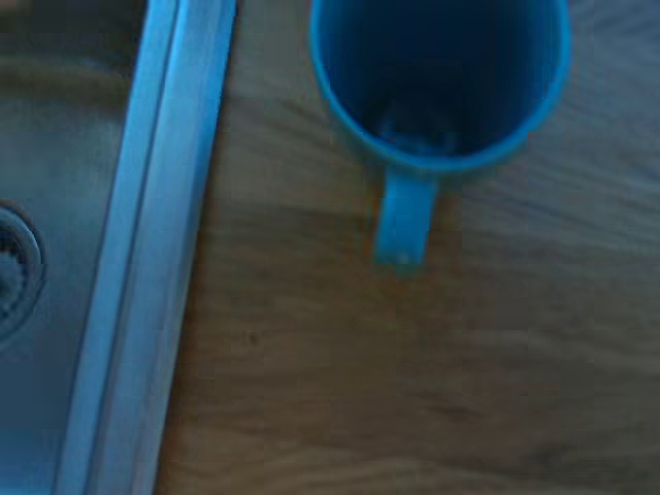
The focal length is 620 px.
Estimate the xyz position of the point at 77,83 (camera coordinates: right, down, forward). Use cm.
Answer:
(-20.7, -13.3, 49.5)

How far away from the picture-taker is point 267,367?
282 mm

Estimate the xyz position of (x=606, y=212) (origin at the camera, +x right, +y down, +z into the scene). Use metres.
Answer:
(0.126, -0.018, 0.293)

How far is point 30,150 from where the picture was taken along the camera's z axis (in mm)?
490

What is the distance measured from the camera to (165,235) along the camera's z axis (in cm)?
28.2

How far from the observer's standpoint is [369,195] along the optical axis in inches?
11.69

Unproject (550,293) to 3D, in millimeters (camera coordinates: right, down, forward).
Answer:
(98, 20, 287)

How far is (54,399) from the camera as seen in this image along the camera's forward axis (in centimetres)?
45.8

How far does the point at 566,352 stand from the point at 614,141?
0.10 metres

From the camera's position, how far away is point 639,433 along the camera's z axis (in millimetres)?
275

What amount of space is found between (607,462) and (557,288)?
78mm

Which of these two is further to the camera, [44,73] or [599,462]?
[44,73]

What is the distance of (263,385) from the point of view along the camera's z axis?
28.1 centimetres

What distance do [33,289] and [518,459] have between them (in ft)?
1.24

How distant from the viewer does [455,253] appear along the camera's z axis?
291mm

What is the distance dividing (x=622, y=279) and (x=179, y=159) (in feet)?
0.70

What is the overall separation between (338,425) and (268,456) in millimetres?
34

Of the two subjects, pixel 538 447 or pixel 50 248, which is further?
pixel 50 248

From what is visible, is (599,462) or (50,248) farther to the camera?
(50,248)

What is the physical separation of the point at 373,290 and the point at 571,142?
120mm

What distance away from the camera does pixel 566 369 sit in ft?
0.92
